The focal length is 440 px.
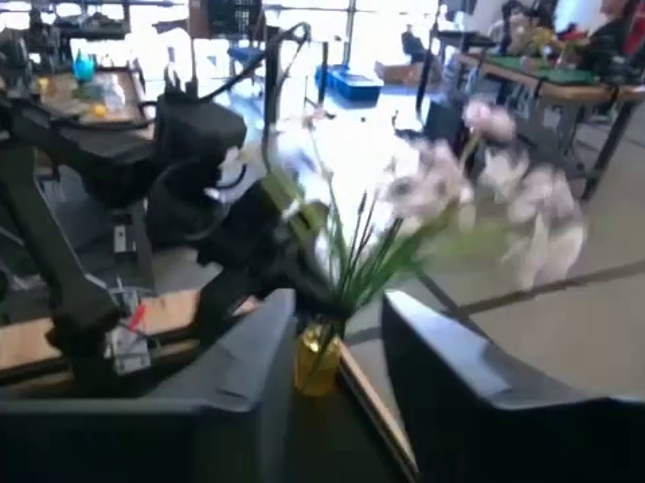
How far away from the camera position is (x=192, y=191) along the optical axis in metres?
0.379

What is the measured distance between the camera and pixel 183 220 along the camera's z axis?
1.257 ft

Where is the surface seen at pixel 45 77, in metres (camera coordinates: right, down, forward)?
(-1.291, -0.765, 1.956)

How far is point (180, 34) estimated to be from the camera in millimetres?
3817

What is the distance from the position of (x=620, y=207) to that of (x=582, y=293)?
1301 millimetres

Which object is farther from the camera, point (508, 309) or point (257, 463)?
point (508, 309)

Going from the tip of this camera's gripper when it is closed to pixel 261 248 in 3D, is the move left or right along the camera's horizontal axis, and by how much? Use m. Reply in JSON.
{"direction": "left", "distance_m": 0.058}

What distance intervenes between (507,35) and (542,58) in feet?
1.371

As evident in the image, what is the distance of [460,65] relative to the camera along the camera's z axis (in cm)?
370.5

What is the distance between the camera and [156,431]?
33mm

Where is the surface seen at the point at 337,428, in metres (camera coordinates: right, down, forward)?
(0.022, 0.274, 0.643)

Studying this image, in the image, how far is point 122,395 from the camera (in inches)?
25.56

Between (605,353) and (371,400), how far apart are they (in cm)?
182.2

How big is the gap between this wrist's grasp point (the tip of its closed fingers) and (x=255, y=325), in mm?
32

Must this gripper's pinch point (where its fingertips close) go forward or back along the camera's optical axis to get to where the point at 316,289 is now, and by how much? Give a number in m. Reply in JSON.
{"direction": "forward", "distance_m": 0.266}

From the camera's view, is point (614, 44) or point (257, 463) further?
point (614, 44)

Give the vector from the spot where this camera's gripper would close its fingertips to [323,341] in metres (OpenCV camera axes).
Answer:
(-0.006, 0.130, 0.540)

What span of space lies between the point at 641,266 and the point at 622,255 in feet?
0.377

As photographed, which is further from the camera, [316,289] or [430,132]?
[430,132]

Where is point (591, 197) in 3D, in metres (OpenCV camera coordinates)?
(2.030, -0.330, 3.357)

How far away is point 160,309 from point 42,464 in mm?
820

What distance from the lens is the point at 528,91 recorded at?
3.152 meters

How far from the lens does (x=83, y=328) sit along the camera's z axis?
573mm

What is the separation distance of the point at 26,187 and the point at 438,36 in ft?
13.190

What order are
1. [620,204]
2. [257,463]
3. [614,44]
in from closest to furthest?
[257,463] → [614,44] → [620,204]

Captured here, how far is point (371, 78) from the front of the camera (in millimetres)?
5060

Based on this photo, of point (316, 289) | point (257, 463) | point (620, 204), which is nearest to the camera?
point (257, 463)
